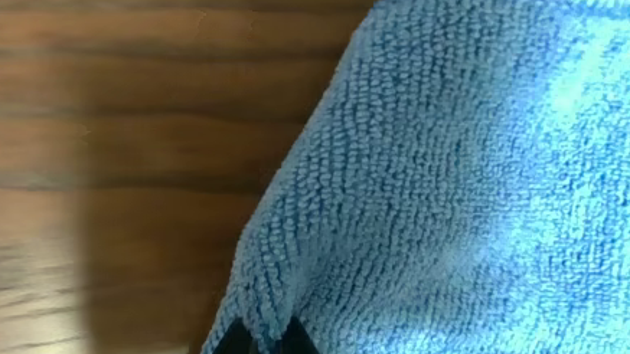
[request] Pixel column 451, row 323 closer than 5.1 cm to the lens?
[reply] no
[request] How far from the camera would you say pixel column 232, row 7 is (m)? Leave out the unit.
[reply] 0.093
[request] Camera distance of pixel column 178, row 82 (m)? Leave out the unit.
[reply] 0.092
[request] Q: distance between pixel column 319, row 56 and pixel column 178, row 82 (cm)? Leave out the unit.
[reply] 3.0
